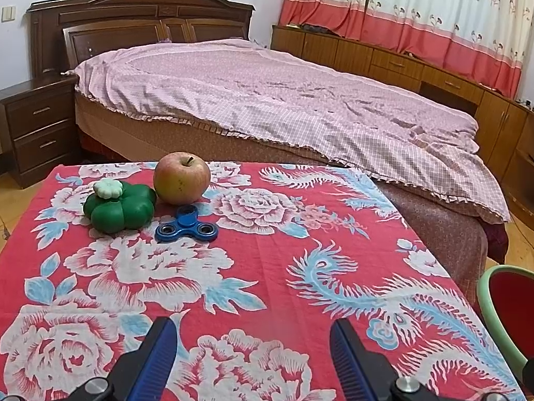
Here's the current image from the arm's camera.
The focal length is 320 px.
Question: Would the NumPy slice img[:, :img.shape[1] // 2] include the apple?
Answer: Yes

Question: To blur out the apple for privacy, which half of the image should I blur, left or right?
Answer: Left

